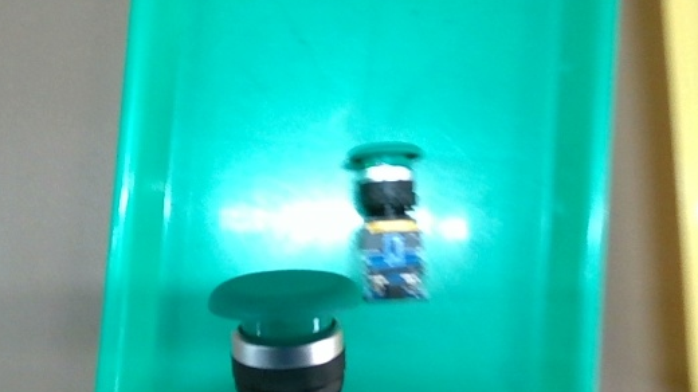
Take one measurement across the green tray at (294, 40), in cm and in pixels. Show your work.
Physical span ≈ 24.7 cm
Opposite edges: (117, 171), (605, 200)
Span in pixels = sqrt((605 - 117)^2 + (200 - 171)^2) = 489 px
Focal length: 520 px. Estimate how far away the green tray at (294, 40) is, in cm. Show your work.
Distance from the camera = focal length * physical span / span in pixels = 520 * 24.7 / 489 = 26.3 cm
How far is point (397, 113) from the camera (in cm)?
28.7
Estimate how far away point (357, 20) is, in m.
0.287
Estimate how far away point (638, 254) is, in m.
0.290
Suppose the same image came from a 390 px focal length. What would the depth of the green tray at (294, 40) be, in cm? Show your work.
Distance from the camera = focal length * physical span / span in pixels = 390 * 24.7 / 489 = 19.7 cm
